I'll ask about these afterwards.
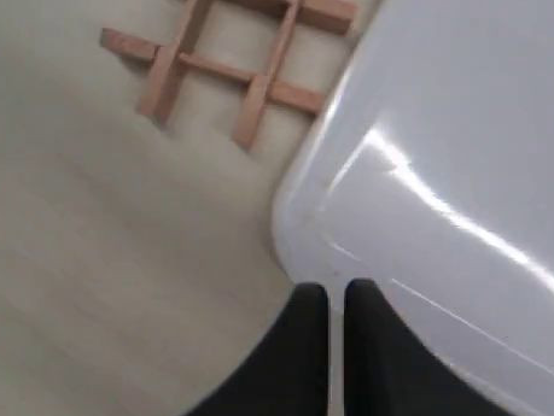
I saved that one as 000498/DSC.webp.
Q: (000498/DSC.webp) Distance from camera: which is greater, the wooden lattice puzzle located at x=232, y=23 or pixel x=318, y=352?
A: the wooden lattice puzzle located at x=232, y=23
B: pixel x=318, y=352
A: A: the wooden lattice puzzle located at x=232, y=23
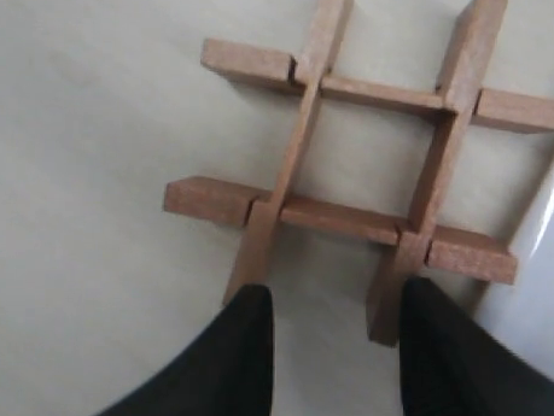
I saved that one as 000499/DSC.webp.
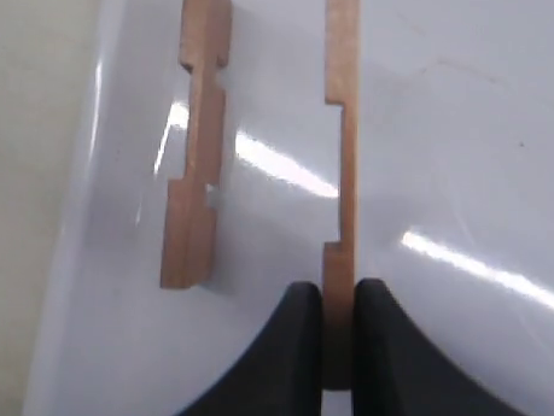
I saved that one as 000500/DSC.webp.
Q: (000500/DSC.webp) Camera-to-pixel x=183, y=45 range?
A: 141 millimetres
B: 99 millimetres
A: A: 141 millimetres
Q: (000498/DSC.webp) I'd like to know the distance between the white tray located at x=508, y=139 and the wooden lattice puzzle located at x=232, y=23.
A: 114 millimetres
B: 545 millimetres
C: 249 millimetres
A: A: 114 millimetres
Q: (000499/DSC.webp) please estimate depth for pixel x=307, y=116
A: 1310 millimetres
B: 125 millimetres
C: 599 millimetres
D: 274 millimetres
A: B: 125 millimetres
